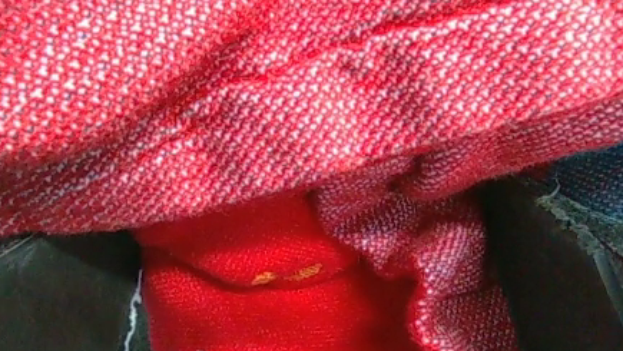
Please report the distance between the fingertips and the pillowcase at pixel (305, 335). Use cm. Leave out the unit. 4.1
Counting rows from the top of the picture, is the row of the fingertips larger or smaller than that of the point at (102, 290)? smaller
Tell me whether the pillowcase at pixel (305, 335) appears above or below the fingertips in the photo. below
